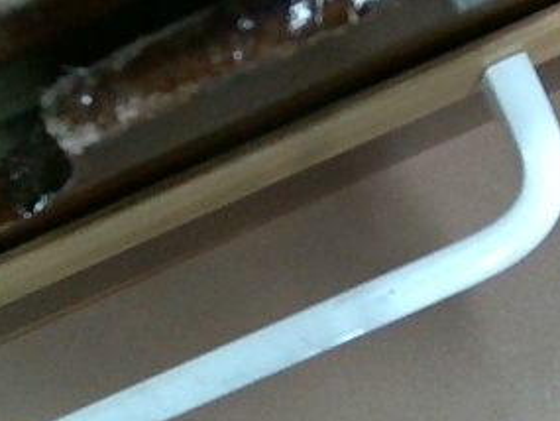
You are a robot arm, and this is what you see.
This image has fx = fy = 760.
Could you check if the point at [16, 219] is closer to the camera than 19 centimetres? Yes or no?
yes

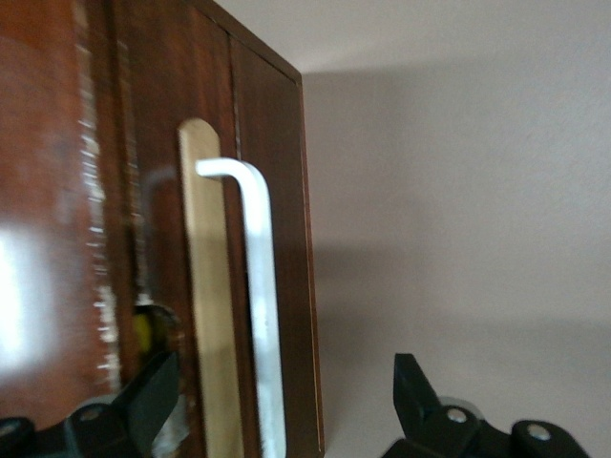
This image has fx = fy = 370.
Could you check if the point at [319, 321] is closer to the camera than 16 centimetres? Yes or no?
no

